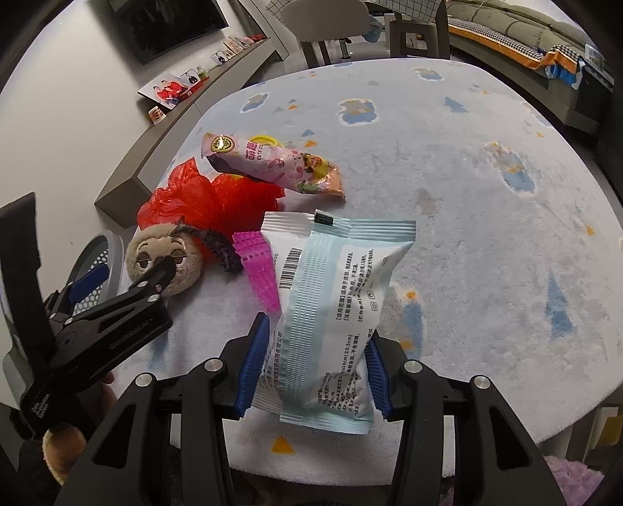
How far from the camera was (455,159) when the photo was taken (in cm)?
19.9

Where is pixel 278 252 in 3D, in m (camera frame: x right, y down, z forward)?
(-0.015, -0.006, 0.109)

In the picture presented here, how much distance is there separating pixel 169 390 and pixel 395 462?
0.442ft

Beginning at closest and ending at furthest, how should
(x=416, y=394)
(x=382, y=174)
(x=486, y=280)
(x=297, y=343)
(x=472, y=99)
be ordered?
1. (x=416, y=394)
2. (x=297, y=343)
3. (x=486, y=280)
4. (x=382, y=174)
5. (x=472, y=99)

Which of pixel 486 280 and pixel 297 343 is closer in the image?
pixel 297 343

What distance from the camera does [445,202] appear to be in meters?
0.180

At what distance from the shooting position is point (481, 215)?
0.165 meters

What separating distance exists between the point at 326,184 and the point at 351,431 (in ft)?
0.602

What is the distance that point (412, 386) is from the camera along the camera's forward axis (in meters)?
0.066

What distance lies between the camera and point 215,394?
6.4cm

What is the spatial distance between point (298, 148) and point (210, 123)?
0.279 metres

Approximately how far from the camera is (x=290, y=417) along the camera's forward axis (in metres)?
0.099

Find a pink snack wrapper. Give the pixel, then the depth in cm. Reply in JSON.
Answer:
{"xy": [273, 164], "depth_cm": 17.4}

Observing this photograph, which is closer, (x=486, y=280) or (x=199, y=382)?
(x=199, y=382)

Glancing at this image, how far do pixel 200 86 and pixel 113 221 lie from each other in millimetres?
877

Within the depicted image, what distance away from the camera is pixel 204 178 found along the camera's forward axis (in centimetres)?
17.4

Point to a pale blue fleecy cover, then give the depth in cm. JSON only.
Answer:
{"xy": [487, 218], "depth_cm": 16.2}

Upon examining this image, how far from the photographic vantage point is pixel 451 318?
13.9 centimetres

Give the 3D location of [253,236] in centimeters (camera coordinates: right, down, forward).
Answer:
(-3.9, -1.9, 15.4)
